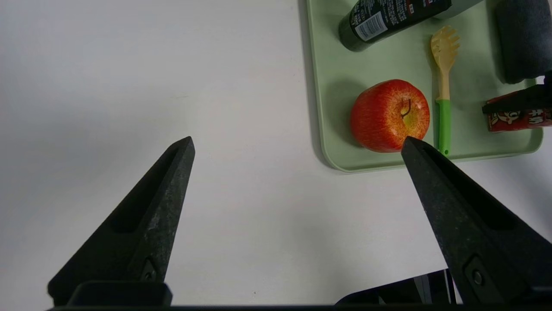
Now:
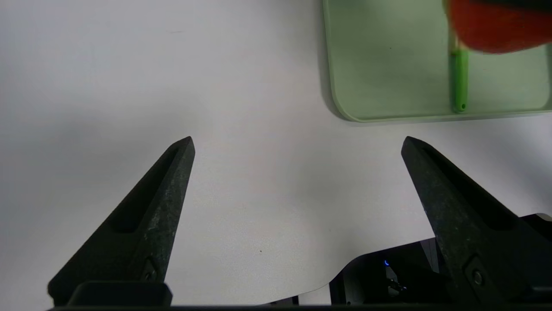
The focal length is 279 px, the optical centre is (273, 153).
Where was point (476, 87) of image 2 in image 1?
[459, 132]
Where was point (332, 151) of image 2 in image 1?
[321, 197]
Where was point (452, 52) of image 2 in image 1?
[436, 102]
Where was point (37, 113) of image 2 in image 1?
[56, 172]
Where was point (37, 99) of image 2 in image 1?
[57, 159]
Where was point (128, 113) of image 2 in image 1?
[136, 169]
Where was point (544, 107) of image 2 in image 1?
[525, 149]
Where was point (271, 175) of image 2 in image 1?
[264, 222]
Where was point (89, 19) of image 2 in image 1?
[103, 86]
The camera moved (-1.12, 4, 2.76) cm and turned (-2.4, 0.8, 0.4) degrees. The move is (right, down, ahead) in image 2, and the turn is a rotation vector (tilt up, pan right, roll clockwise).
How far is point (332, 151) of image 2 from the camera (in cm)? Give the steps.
Match in image 1: (321, 197)
Lens distortion: small
Without the rotation = (321, 197) rotated by (2.4, -0.8, -0.4) degrees = (317, 185)
Disparity in y = 185 − 151 = 34 px
Pixels from centre = 185 − 153 = 32 px
Depth = (focal length × move down − pixels from centre × move ahead) ÷ disparity = (279 × 4 − 32 × 2.76) ÷ 34 = (1116 − 88.32) ÷ 34 = 1027.68 ÷ 34 = 30.2 cm
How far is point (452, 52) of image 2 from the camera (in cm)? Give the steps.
Match in image 1: (436, 102)
Lens distortion: small
Without the rotation = (436, 102) rotated by (2.4, -0.8, -0.4) degrees = (432, 89)
Disparity in y = 89 − 52 = 37 px
Pixels from centre = 89 − 153 = -64 px
Depth = (focal length × move down − pixels from centre × move ahead) ÷ disparity = (279 × 4 − (-64) × 2.76) ÷ 37 = (1116 − (-176.64)) ÷ 37 = 1292.64 ÷ 37 = 34.9 cm
